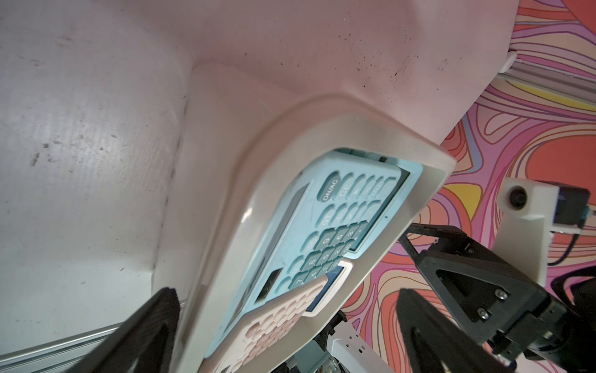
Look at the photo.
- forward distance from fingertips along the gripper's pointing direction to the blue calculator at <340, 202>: 5 centimeters
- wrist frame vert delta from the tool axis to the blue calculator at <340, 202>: 2 centimeters up
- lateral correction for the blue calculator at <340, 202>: right
